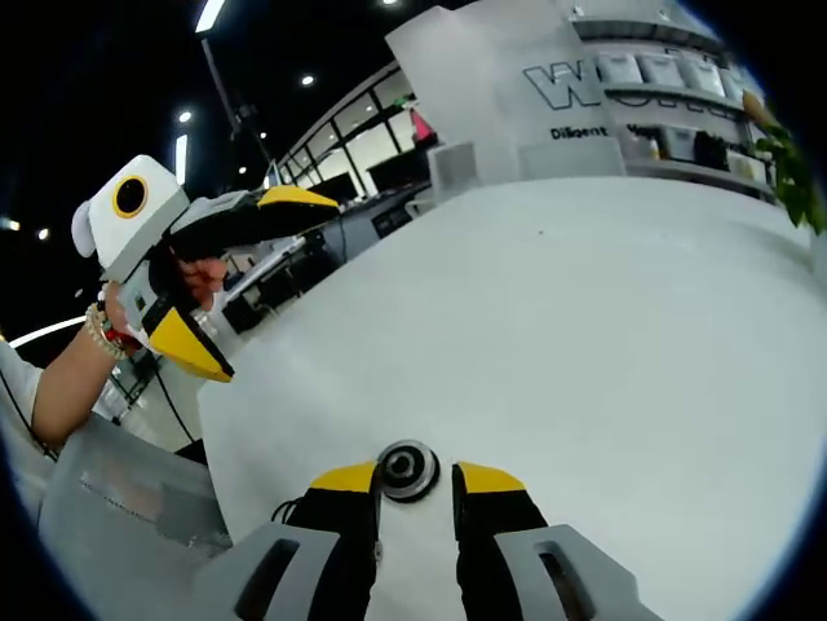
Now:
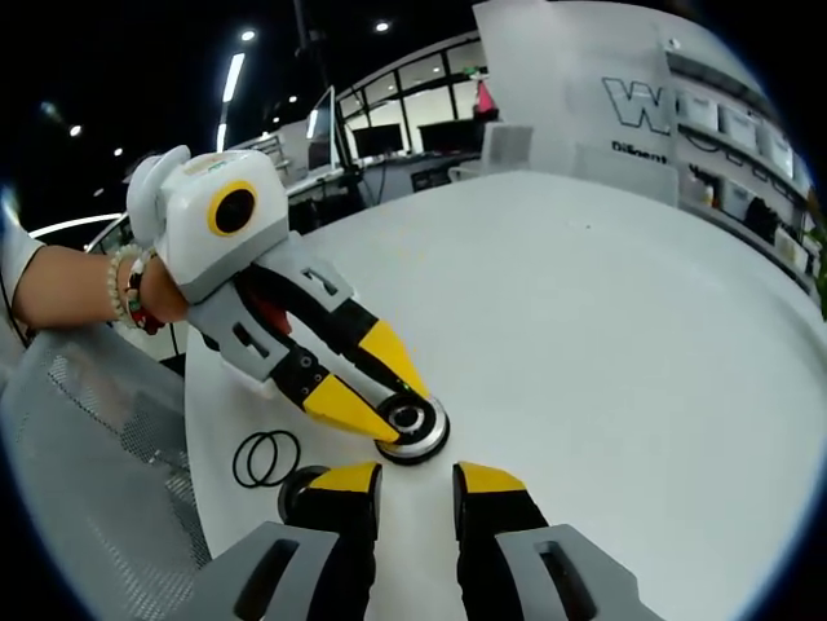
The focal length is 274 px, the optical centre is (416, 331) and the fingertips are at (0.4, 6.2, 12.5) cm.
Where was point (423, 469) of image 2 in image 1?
[422, 503]
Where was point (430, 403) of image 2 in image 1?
[418, 447]
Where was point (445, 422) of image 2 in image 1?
[434, 462]
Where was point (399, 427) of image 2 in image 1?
[396, 474]
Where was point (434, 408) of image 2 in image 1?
[424, 453]
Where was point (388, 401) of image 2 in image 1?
[384, 454]
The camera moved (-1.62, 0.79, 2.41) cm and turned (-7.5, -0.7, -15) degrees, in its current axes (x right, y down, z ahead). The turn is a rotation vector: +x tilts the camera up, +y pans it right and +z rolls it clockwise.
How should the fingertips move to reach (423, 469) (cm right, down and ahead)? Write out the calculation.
Match in image 1: (422, 503)
Lens distortion: too large to triangulate
Depth ~ 13.4 cm
Right of the camera ~ 0.4 cm
Down from the camera ~ 7.4 cm
From the fingertips = (right, down, depth) - fingertips = (0.4, 7.4, 13.4) - (0.4, 6.2, 12.5) = (0.0, 1.2, 0.9) cm
Between the fingers? maybe
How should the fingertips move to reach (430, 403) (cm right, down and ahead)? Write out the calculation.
Match in image 1: (418, 447)
Lens distortion: too large to triangulate
Depth ~ 14.4 cm
Right of the camera = (x - centre x) * depth / focal length = (430 - 416) * 14.4 / 274 = 0.7 cm
Down from the camera = (y - centre y) * depth / focal length = (403 - 331) * 14.4 / 274 = 3.8 cm
From the fingertips = (right, down, depth) - fingertips = (0.7, 3.8, 14.4) - (0.4, 6.2, 12.5) = (0.3, -2.4, 1.9) cm
Between the fingers? no
